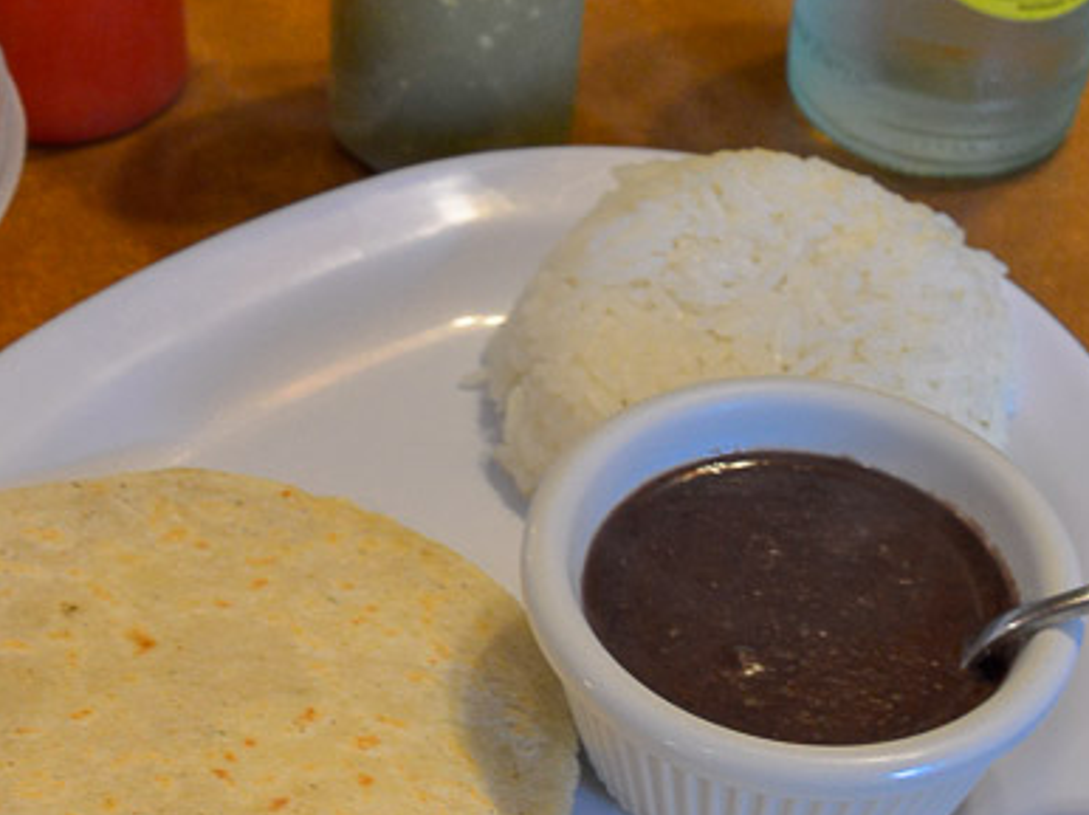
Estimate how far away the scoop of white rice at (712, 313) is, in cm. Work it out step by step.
Edges: (487, 349), (1011, 293)
Actual size ~ 9.6 cm
Size in the image = sqrt((1011 - 487)**2 + (349 - 293)**2) = 527 px
Focal length ~ 2420 px
Distance from the camera = focal length * actual size / size in the image = 2420 * 9.6 / 527 = 44.1 cm
